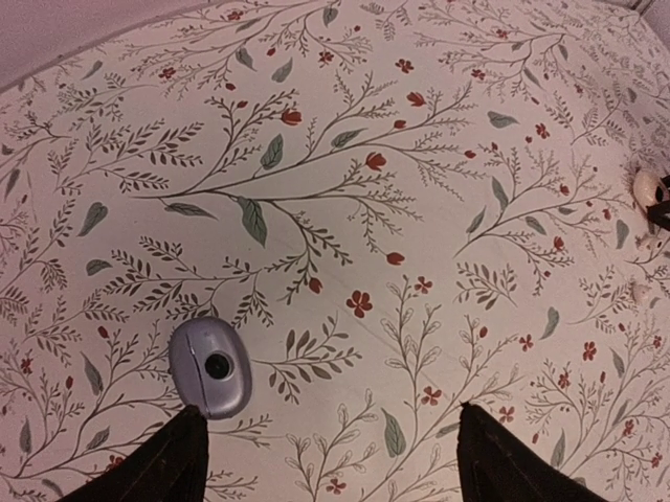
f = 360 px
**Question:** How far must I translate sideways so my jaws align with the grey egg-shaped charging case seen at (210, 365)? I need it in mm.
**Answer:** 69 left

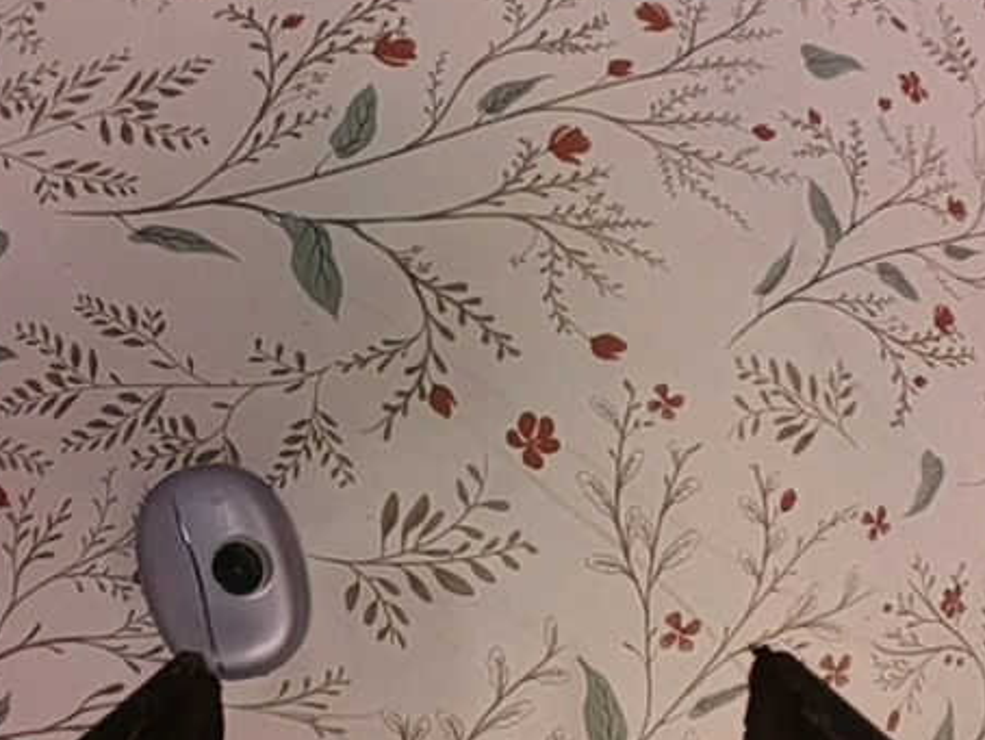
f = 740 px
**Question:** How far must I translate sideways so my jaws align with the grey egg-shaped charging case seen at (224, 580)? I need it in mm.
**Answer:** 70 left

